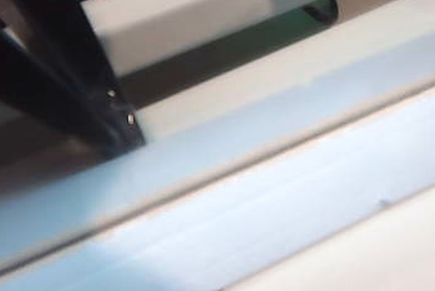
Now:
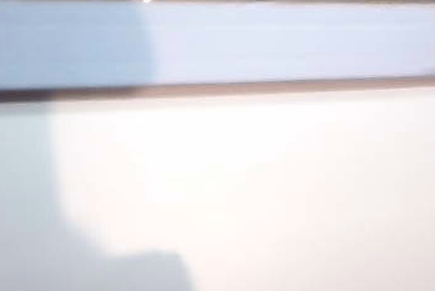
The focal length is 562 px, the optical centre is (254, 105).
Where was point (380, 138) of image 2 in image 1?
out of view
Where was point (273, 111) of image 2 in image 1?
out of view
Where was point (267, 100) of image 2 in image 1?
out of view
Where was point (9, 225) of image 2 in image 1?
out of view
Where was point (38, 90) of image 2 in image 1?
out of view
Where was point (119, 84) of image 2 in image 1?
out of view
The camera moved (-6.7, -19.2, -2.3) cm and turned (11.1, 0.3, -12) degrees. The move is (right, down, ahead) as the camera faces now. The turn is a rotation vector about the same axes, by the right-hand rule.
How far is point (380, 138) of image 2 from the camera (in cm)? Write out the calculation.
In image 1: out of view, so can't triangulate
Depth by eye ≈ 14.5 cm
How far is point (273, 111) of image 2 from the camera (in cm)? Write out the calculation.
In image 1: out of view, so can't triangulate
Depth by eye ≈ 13.7 cm
